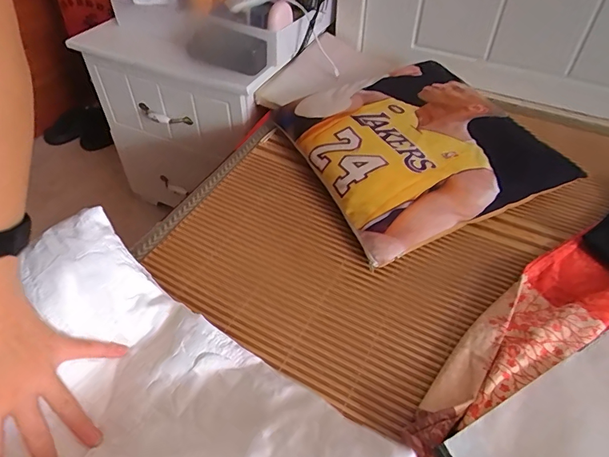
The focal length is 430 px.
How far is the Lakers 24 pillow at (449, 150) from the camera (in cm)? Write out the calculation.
Edge pixels: (369, 261), (580, 168)
Real span ≈ 36.6 cm
Apparent span = √((580 - 369)² + (261 - 168)²) = 231 px
Depth = focal length · real span / apparent span = 430 · 36.6 / 231 = 68.1 cm
